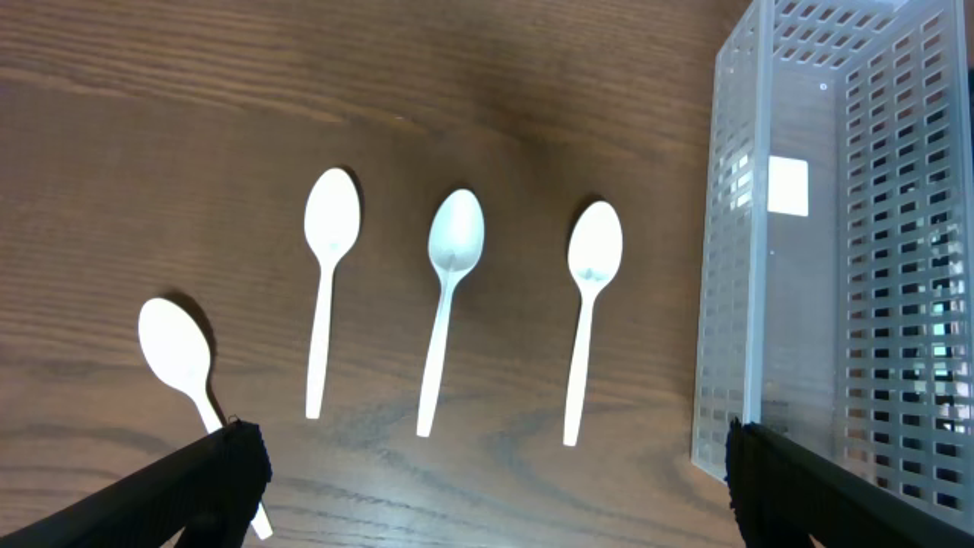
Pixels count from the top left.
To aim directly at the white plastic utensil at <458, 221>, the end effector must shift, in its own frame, down.
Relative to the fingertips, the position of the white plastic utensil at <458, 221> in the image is higher.
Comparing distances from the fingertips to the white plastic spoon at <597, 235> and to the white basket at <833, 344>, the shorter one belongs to the white plastic spoon.
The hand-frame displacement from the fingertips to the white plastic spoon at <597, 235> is 75 mm to the right, 56 mm down and 253 mm forward.
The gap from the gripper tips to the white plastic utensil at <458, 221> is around 255 mm.
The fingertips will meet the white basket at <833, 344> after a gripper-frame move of 248 mm to the right, 129 mm down and 226 mm forward.
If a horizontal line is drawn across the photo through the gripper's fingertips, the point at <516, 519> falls below it.
